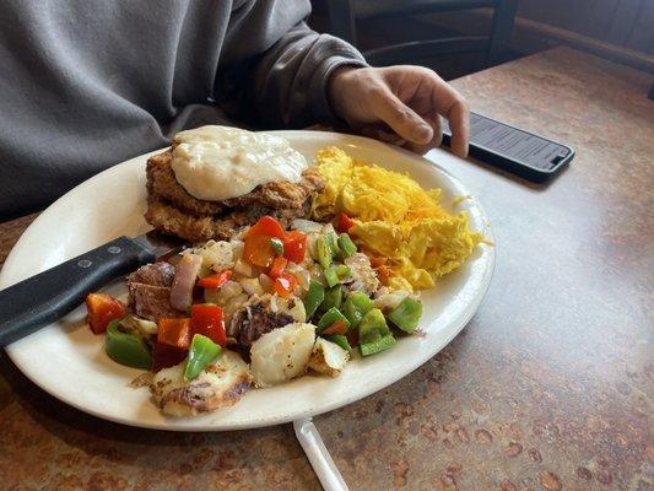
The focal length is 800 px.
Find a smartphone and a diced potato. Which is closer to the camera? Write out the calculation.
Smartphone: at (514, 149), depth ≈ 73.7 cm
Diced potato: at (201, 387), depth ≈ 45.2 cm
Comparison: 45.2 < 73.7
Closer to the camera: diced potato
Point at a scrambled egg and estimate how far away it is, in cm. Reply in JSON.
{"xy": [394, 220], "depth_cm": 60.2}
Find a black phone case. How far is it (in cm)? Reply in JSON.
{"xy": [512, 161], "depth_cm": 71.1}
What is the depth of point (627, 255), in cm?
62.6
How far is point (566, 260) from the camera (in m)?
0.611
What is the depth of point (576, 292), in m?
0.581
